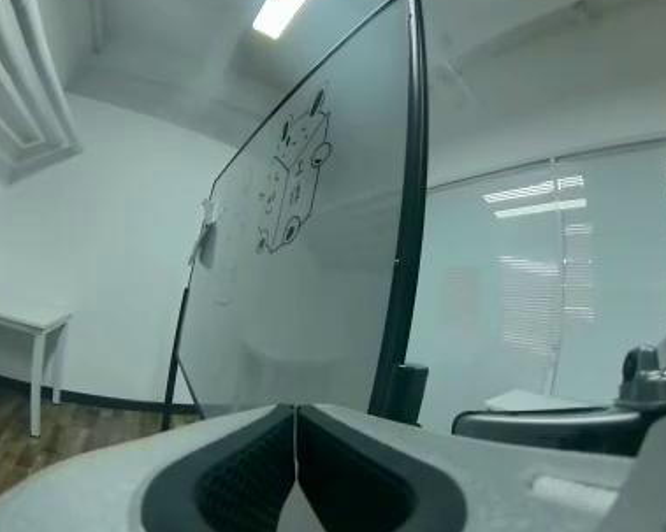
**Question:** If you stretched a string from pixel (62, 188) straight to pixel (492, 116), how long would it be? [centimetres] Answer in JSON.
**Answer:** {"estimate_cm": 364}

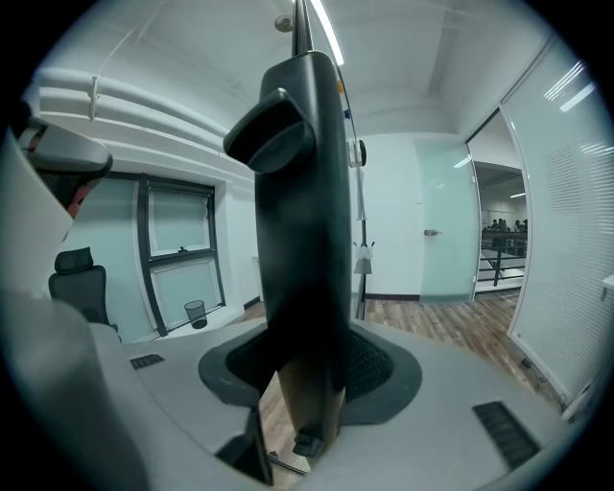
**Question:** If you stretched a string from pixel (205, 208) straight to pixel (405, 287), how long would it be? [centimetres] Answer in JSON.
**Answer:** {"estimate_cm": 306}

